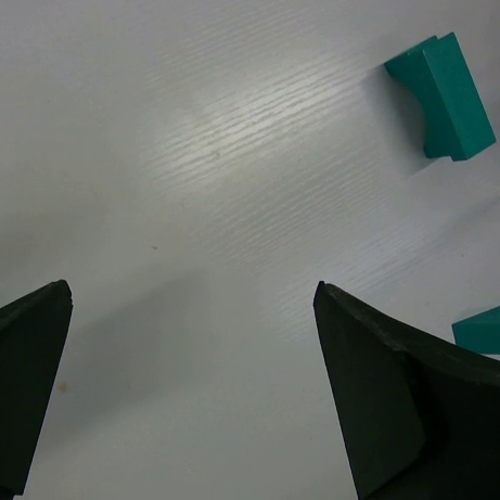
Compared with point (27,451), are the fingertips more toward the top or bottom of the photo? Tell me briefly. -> The fingertips are nearer the top of the photo than point (27,451).
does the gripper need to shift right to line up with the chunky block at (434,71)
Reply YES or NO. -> YES
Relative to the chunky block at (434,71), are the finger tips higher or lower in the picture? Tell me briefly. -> In the picture, the finger tips appear lower than the chunky block at (434,71).
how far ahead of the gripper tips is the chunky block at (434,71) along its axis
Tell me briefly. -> 162 mm more.
